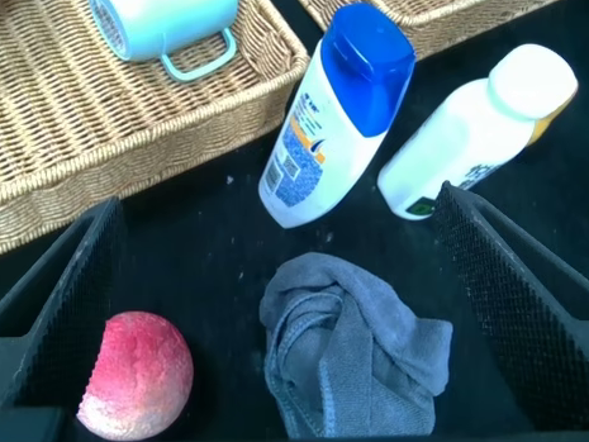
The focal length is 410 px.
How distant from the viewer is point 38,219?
245 mm

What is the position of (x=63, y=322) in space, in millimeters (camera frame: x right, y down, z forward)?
(-46, 21, 78)

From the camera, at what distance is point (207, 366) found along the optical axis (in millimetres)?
263

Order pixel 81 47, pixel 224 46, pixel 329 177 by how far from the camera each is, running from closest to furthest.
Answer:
pixel 329 177 → pixel 81 47 → pixel 224 46

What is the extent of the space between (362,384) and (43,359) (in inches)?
7.17

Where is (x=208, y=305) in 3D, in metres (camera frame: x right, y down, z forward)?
(-0.060, 0.059, 0.279)

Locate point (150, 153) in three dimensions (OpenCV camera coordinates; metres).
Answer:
(-0.096, -0.045, 0.264)

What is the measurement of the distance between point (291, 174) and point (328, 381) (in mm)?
126

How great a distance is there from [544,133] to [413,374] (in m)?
0.327

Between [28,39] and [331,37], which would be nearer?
[331,37]

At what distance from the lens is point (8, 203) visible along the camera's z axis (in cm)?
21.0

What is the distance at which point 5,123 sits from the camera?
27.8cm

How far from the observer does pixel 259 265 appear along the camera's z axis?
302mm

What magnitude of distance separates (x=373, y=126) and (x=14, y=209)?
20.5 centimetres

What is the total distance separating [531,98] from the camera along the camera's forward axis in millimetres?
241

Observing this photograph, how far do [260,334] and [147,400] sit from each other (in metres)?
0.101

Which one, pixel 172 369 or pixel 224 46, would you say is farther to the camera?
pixel 224 46

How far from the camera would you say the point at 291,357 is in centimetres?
24.3

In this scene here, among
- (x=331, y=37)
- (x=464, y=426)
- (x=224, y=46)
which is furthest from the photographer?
(x=224, y=46)

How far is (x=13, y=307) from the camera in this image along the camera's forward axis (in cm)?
7.4

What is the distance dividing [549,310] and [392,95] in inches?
5.47

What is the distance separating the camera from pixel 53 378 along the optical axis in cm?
7.3

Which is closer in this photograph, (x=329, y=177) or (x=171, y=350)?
(x=171, y=350)
